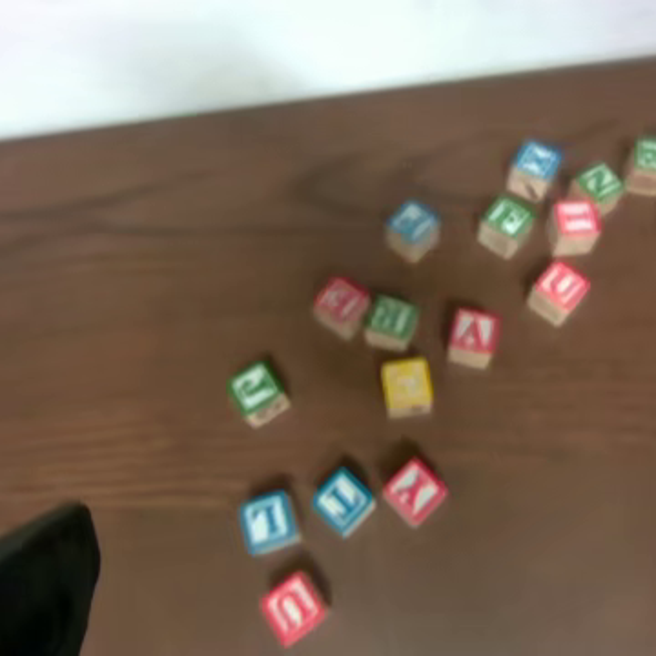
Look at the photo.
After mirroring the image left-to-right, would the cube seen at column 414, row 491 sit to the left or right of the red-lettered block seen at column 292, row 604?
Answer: left
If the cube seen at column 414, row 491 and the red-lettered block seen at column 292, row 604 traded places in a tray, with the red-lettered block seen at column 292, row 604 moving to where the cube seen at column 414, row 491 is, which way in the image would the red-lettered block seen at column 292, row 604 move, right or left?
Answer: right
